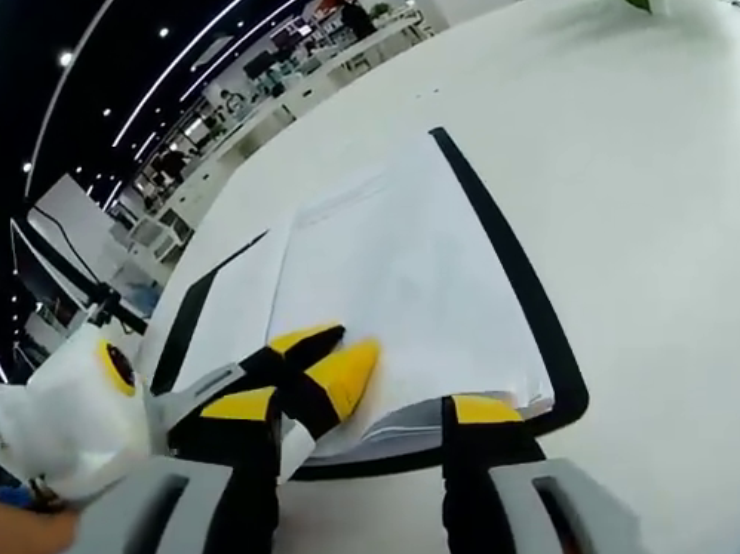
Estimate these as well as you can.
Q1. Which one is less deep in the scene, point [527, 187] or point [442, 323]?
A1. Point [442, 323].

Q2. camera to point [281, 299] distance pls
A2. 0.269 metres.

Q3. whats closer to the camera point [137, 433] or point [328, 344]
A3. Point [137, 433].

